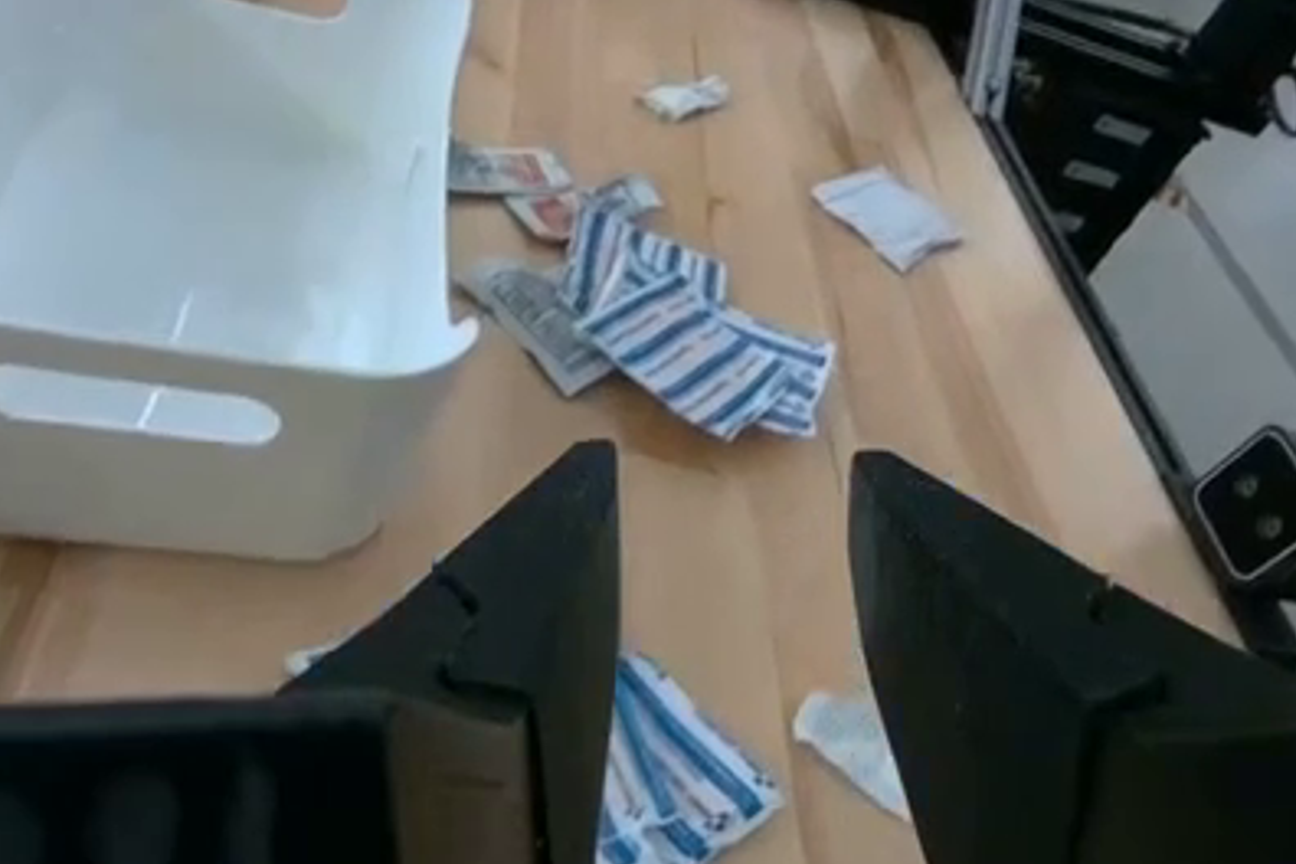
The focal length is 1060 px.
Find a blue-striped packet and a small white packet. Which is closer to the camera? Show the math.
Blue-striped packet: at (666, 335), depth ≈ 36.9 cm
Small white packet: at (675, 99), depth ≈ 51.1 cm
Depths: 36.9 < 51.1
Answer: blue-striped packet
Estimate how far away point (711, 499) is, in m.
0.335
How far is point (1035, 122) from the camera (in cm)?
76.0
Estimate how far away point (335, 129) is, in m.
0.381
